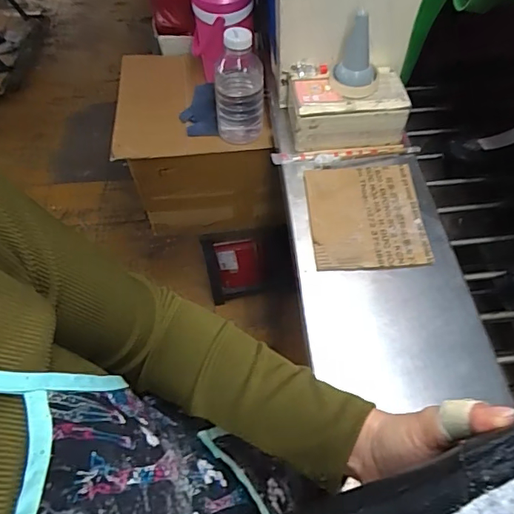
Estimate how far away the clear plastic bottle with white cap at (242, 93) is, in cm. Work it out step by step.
Endpoints: (238, 26), (240, 144)
Actual size ≈ 22.6 cm
Apparent size = √((240 − 238)² + (144 − 26)²) = 118 px
Focal length ≈ 460 px
Depth = focal length × actual size / apparent size = 460 × 22.6 / 118 = 88.1 cm
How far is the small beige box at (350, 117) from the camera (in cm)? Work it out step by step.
Endpoints: (289, 116), (411, 104)
Actual size ≈ 21.7 cm
Apparent size = √((411 − 289)² + (116 − 104)²) = 123 px
Depth = focal length × actual size / apparent size = 460 × 21.7 / 123 = 81.2 cm
